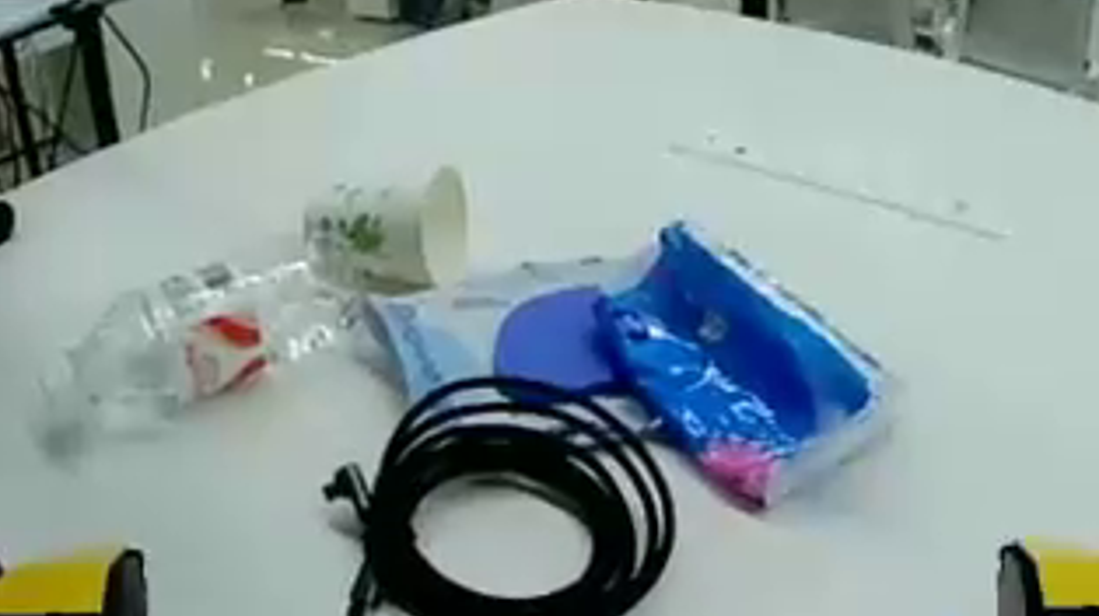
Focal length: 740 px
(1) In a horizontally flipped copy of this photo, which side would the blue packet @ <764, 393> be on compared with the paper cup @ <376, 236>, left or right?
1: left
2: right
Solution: 1
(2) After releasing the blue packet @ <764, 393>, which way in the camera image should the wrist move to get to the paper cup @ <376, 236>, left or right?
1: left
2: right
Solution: 1
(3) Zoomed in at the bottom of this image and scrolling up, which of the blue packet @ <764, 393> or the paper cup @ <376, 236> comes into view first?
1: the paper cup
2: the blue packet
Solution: 2
